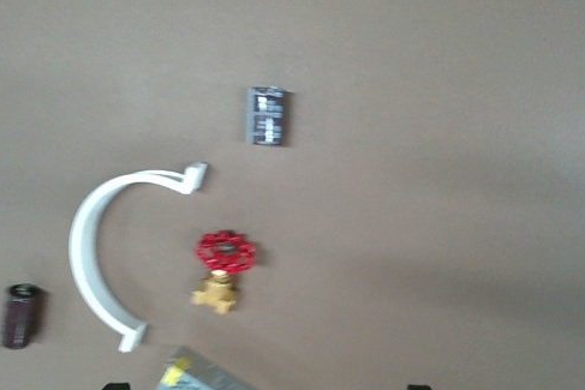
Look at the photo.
Query: What's the range from the camera to the curved white plastic clip near column 85, row 251?
Result: ~44.7 centimeters
Query: Tell me the distance from the viewpoint to the red-handled brass valve near column 224, row 267.
Result: ~39.3 centimeters
Query: Can you estimate how long the small dark cylindrical electrolytic capacitor near column 19, row 317 is?
Result: ~6.8 centimeters
